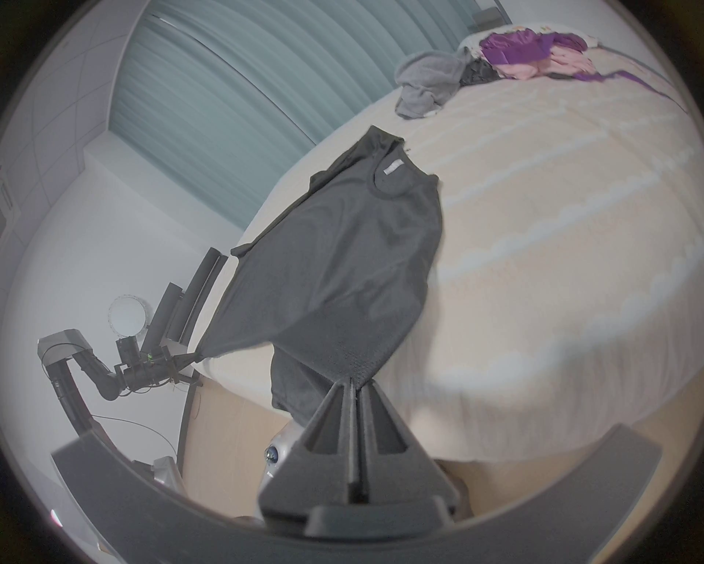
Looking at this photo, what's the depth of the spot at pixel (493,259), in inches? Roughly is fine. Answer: Depth: 4 in.
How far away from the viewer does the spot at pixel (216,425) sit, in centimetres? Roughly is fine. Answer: Roughly 105 cm.
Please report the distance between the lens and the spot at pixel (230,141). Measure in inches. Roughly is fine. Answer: Roughly 54 in from the viewpoint.
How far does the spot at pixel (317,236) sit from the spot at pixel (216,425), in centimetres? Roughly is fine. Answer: I'd say 174 cm.
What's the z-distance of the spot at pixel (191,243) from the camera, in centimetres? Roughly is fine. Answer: It's roughly 189 cm from the lens.
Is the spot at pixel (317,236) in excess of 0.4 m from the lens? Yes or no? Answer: No.
